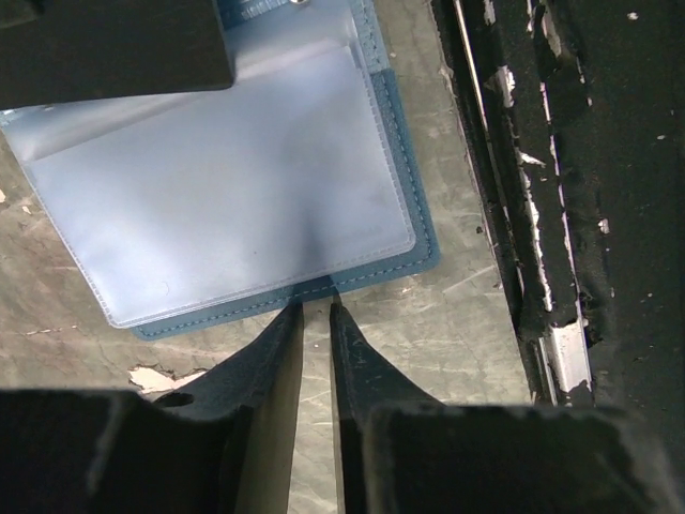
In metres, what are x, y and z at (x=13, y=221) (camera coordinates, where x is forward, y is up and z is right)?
(0.139, 0.011, -0.101)

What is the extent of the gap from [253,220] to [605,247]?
103 mm

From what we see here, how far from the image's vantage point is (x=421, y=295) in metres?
0.147

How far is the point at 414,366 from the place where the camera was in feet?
0.529

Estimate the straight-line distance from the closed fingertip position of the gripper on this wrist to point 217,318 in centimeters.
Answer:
3.2

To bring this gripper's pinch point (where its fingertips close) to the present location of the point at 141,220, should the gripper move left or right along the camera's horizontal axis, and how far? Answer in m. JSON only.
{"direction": "left", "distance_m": 0.049}

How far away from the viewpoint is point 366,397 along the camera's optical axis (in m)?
0.076

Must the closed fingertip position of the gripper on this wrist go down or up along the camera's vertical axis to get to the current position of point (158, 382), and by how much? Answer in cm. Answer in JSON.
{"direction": "down", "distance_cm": 2.8}

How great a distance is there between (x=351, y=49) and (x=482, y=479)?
0.338 ft

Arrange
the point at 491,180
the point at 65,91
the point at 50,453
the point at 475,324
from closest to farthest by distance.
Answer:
the point at 50,453
the point at 65,91
the point at 491,180
the point at 475,324

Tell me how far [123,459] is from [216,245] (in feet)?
0.344

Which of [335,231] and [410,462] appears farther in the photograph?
[335,231]

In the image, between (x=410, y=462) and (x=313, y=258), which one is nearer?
(x=410, y=462)

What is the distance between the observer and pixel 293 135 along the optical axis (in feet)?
0.390

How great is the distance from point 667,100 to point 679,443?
13.1 centimetres

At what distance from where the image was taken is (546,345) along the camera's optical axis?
0.155 meters

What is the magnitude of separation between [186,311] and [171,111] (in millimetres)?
62

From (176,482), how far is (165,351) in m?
0.128

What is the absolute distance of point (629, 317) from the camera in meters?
0.147

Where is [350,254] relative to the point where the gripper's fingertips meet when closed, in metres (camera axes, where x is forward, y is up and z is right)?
(-0.014, 0.019, 0.011)

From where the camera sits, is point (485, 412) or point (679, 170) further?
point (679, 170)

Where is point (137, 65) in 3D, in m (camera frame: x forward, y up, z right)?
(0.106, 0.044, -0.047)

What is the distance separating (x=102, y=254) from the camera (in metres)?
0.136

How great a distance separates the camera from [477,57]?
4.48 inches

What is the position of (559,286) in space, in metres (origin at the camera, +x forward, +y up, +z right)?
(0.143, -0.009, 0.067)

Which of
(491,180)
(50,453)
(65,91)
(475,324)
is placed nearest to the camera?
(50,453)

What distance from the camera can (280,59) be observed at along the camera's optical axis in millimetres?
111
